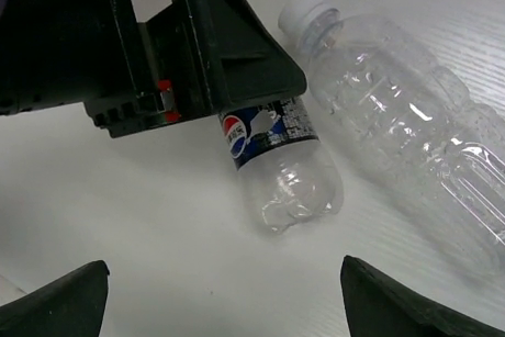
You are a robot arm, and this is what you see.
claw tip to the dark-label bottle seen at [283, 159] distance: 11.2 centimeters
